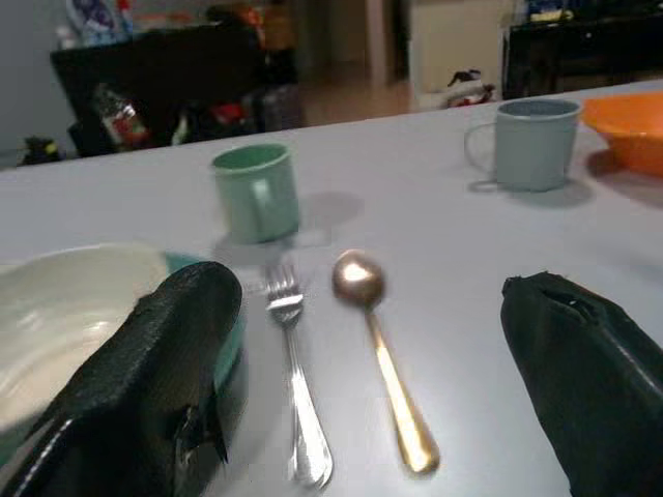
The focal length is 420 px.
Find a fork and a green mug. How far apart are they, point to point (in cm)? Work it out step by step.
Fork: at (312, 461), depth ≈ 21.6 cm
Green mug: at (254, 175), depth ≈ 37.2 cm
Gap in the image plane ≈ 18.5 cm
Depth gap = 37.2 − 21.6 = 15.6 cm
Straight-line distance = √(gap in the image plane² + depth gap²) = √(18.5² + 15.6²) = 24.2 cm
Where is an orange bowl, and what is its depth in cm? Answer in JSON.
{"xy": [638, 144], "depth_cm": 39.5}
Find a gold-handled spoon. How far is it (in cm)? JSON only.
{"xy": [357, 276], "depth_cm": 32.0}
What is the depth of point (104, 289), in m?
0.279
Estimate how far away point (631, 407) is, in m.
0.061
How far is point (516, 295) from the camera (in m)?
0.093
